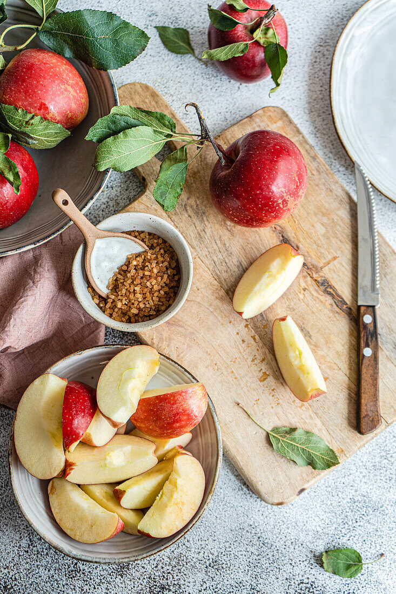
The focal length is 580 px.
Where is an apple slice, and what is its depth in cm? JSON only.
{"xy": [41, 427], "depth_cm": 42.8}
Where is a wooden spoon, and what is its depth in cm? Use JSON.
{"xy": [102, 248], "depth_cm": 44.9}
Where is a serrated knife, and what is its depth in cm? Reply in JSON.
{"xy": [367, 303], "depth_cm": 47.4}
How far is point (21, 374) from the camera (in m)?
0.477
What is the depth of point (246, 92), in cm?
50.5
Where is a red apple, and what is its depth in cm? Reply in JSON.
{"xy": [259, 179], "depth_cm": 42.8}
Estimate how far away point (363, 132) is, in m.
0.506
